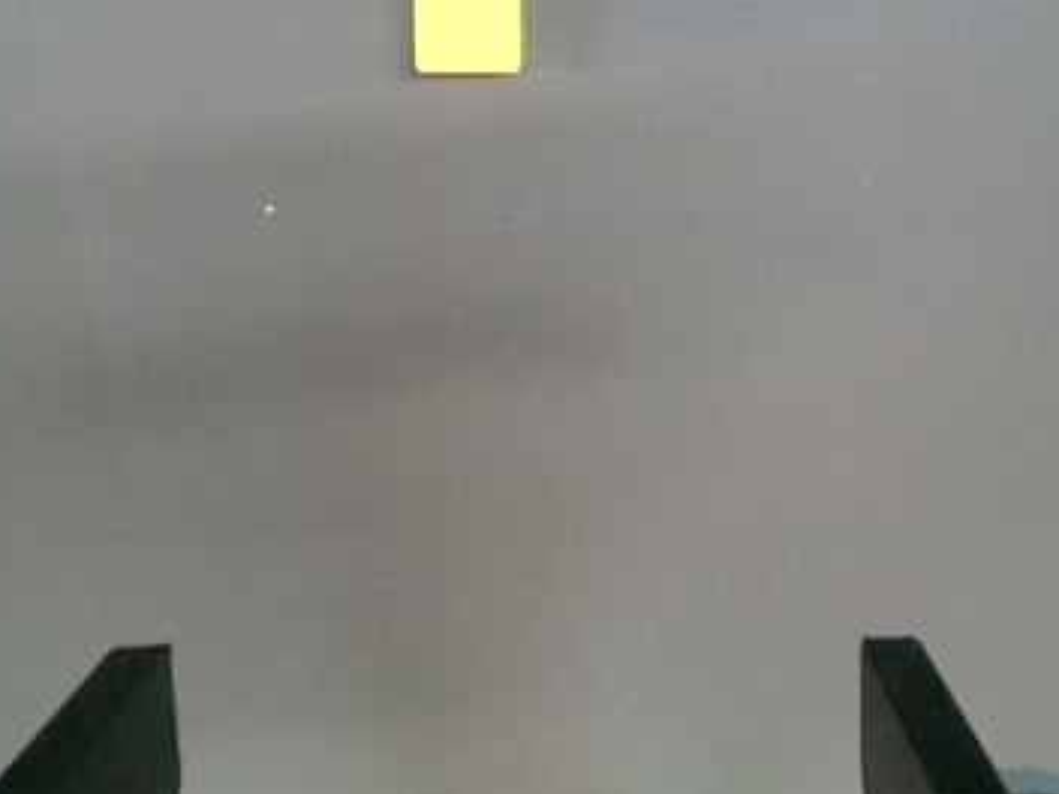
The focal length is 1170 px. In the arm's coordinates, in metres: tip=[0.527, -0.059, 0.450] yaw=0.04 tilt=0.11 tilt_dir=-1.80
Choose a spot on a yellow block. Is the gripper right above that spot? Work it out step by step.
Yellow block: pixel (464, 7)
Spot straight below the gripper: (591, 165)
Error right in the picture ≈ -0.055 m
Error up in the picture ≈ 0.082 m
Picture right, in the arm's axes = (cos(yaw), sin(yaw)) = (cos(0.04), sin(0.04)) = (0.999, 0.040)
Picture up, in the arm's axes = (-sin(yaw), cos(yaw)) = (-0.040, 0.999)
Move = error right × picture right + error up × picture up = -0.055 × (0.999, 0.040) + 0.082 × (-0.040, 0.999) = (-0.058, 0.080) m
Goal = tip + move = (0.527, -0.059) + (-0.058, 0.080) = (0.469, 0.021) m
Distance to move = √((-0.058)² + 0.080²) = 0.099 m
Lined up (within 0.02 m)? 0.099 ≥ 0.02, so no
